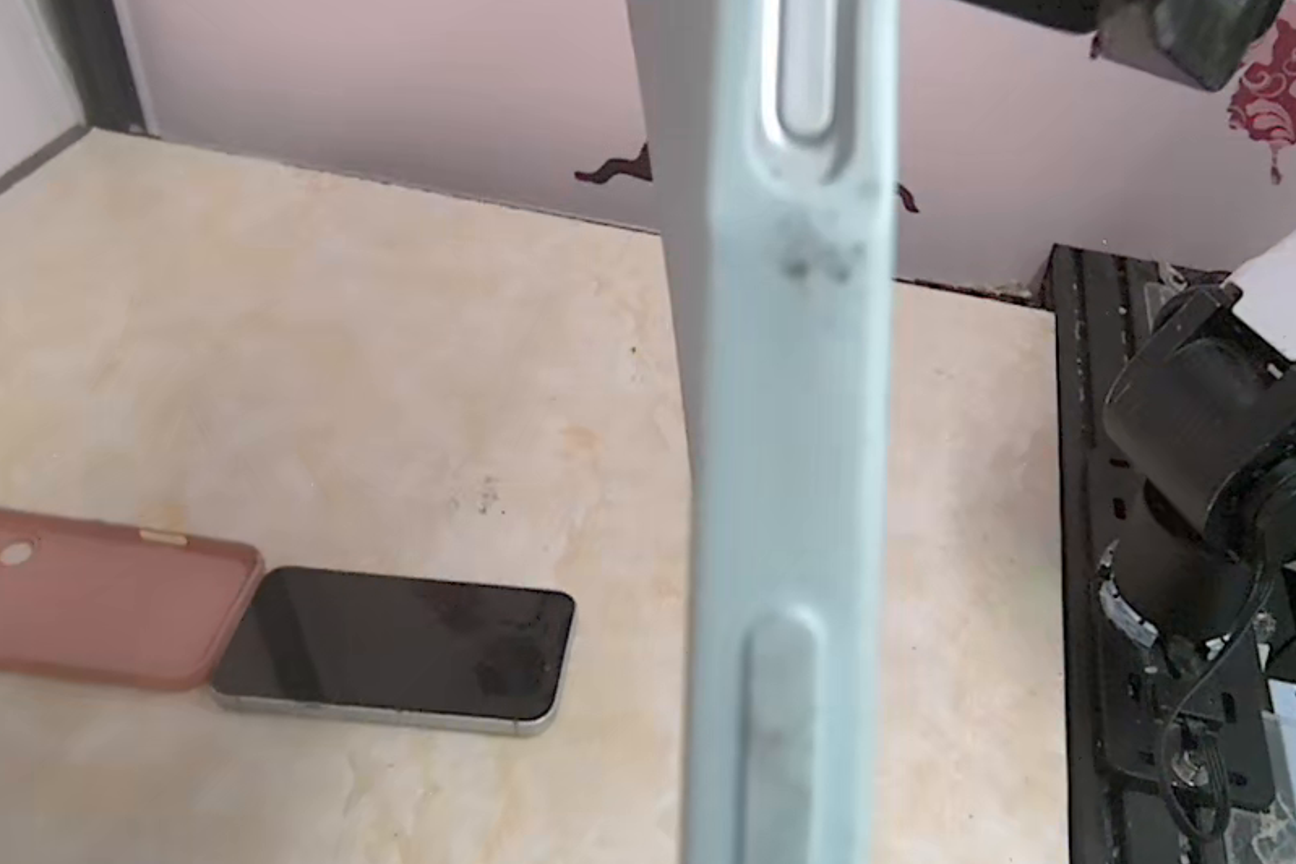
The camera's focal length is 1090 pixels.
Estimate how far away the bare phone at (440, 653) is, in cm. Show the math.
Physical span: about 14.6 cm
Edges: (234, 633), (563, 666)
Span in pixels = sqrt((563 - 234)^2 + (666 - 633)^2) = 331 px
Depth = focal length * physical span / span in pixels = 1090 * 14.6 / 331 = 48.1 cm
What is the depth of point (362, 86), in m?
0.817
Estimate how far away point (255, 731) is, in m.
0.448
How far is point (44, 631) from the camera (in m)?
0.473
